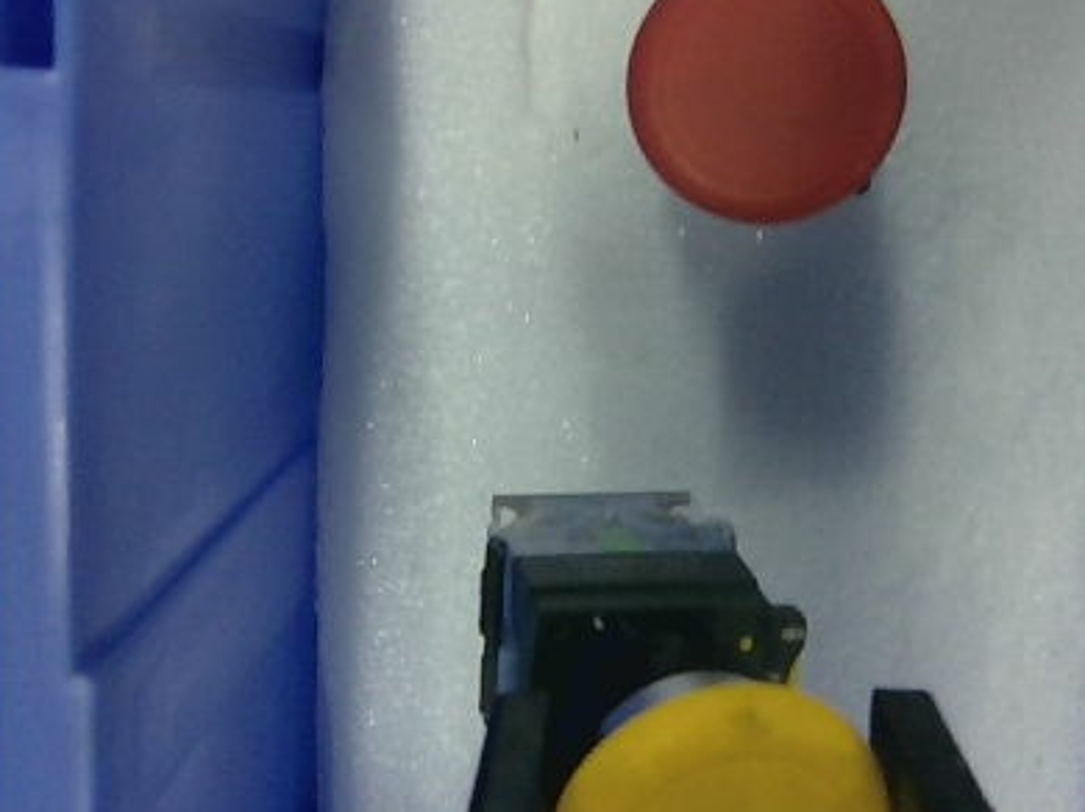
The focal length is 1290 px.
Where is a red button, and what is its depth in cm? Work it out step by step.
Pixel: (763, 76)
Opposite edges: (630, 84), (905, 84)
Apparent size = 905 - 630 = 275 px
Actual size ≈ 4.0 cm
Depth = focal length * actual size / apparent size = 1290 * 4.0 / 275 = 18.8 cm
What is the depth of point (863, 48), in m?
0.18
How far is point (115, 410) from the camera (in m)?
0.17
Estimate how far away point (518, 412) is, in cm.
25.8
